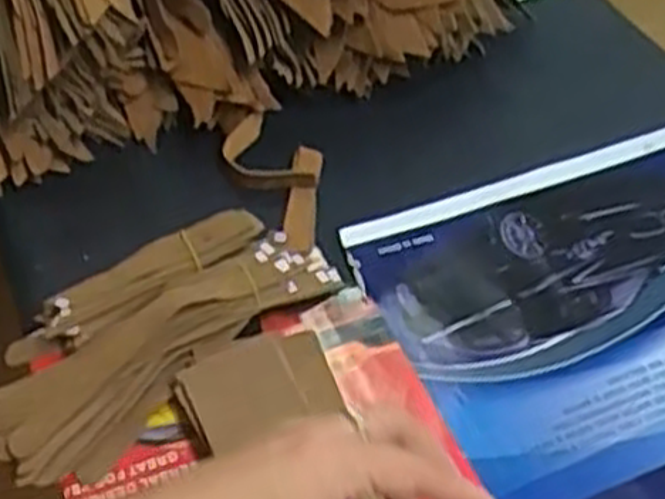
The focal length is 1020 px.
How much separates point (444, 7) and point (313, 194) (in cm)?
15.6

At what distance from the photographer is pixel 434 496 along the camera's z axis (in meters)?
0.38

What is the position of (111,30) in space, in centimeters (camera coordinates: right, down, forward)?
(-14.6, -14.4, 65.8)

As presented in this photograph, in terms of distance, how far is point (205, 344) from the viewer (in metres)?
0.58

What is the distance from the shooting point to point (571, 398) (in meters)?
0.57

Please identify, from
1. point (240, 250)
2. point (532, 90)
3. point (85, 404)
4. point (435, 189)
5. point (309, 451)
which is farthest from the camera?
point (532, 90)

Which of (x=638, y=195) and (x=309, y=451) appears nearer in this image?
(x=309, y=451)

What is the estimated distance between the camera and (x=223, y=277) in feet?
1.93

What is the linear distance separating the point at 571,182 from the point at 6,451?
393 mm

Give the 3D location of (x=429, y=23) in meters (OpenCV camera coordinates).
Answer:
(0.066, -0.154, 0.692)

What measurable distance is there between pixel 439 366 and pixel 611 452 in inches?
3.98

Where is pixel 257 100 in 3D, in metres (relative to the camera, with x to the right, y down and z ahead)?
(-0.051, -0.102, 0.689)

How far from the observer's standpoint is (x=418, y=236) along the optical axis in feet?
2.13

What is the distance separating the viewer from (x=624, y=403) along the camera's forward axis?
56.7 centimetres

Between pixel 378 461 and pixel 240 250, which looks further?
pixel 240 250

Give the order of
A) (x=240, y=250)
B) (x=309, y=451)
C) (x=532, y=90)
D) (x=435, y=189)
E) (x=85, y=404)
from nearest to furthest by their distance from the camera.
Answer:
(x=309, y=451) → (x=85, y=404) → (x=240, y=250) → (x=435, y=189) → (x=532, y=90)

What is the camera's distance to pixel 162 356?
0.56 metres

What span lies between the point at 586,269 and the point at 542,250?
0.03 m

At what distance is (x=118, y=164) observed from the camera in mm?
700

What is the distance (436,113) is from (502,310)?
0.588 ft

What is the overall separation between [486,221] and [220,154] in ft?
0.60

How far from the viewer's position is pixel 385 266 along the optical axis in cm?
63.2

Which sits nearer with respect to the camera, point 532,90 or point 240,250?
point 240,250
